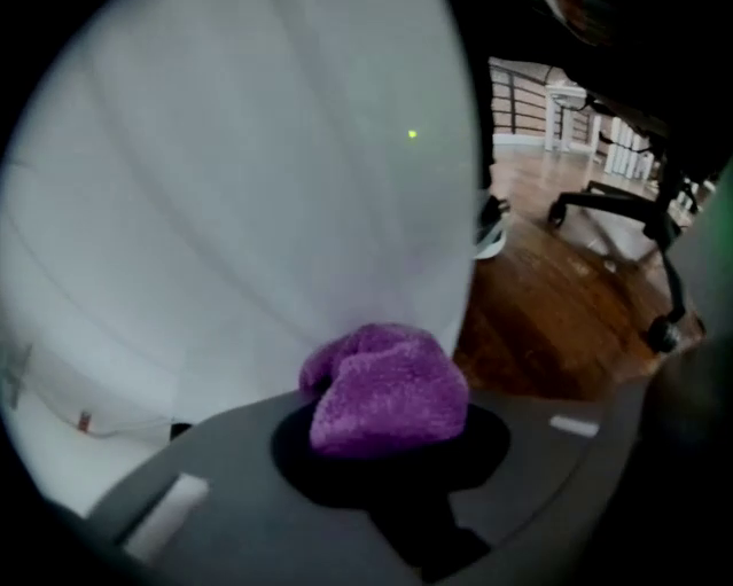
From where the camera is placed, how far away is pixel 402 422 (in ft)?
0.179

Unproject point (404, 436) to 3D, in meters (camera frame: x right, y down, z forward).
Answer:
(0.013, 0.053, 0.052)

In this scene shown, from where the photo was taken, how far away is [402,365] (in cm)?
6.5

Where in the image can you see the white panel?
(228, 205)

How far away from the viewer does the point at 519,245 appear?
307 millimetres

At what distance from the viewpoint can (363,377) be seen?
65 millimetres

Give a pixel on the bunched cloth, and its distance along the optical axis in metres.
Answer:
(384, 389), 0.060 metres

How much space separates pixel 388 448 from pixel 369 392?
0.90 inches

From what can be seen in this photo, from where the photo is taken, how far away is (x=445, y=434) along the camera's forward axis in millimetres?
52

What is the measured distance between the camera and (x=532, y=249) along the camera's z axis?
0.938ft

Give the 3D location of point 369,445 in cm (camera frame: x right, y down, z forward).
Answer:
(0.1, 5.6, 5.2)

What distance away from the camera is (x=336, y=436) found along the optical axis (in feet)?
0.180

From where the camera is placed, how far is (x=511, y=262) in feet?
0.961
